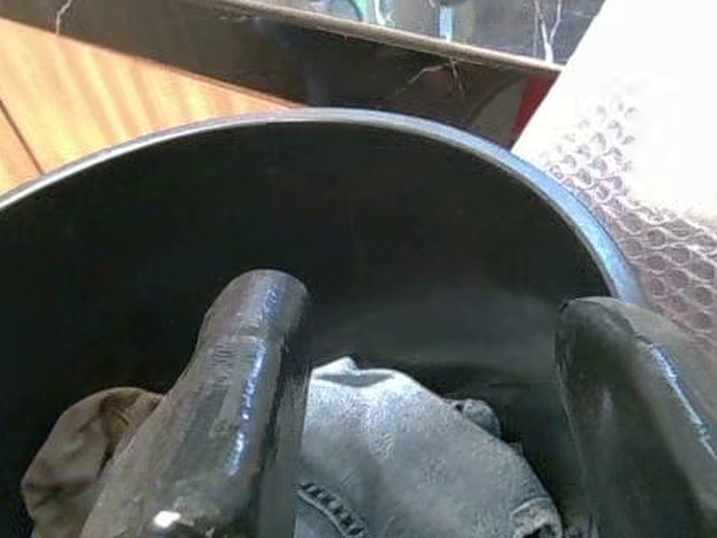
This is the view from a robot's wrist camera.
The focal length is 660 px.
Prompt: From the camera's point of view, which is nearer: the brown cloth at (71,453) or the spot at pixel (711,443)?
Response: The spot at pixel (711,443).

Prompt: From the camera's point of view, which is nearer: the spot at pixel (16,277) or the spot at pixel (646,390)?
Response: The spot at pixel (646,390).

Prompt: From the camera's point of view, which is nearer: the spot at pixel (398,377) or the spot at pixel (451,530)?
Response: The spot at pixel (451,530).

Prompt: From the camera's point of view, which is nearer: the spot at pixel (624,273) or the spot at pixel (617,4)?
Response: The spot at pixel (624,273).

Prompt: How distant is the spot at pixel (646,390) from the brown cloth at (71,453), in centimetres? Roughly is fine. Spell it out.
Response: Thirty-one centimetres.

